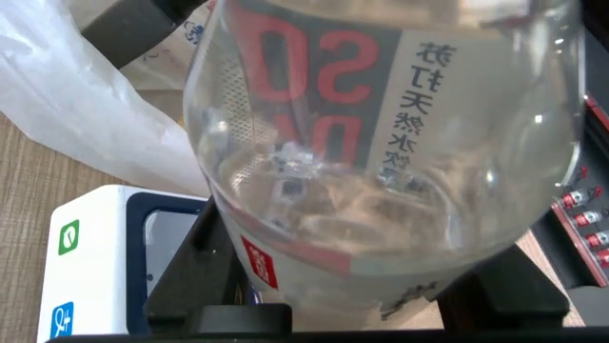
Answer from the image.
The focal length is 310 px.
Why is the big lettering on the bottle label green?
The big lettering on the label is red, not green.
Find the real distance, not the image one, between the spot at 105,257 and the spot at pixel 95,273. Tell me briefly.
Estimated: 0.3 inches.
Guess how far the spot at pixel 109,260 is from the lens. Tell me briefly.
Maybe 6.0 inches.
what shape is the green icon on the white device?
a small square
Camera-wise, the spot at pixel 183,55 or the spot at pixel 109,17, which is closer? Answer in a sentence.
The nearer one is the spot at pixel 109,17.
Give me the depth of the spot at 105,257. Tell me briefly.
About 6.1 inches from the camera.
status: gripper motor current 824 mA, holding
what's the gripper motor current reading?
824 mA
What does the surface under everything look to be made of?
wood or wood-look laminate
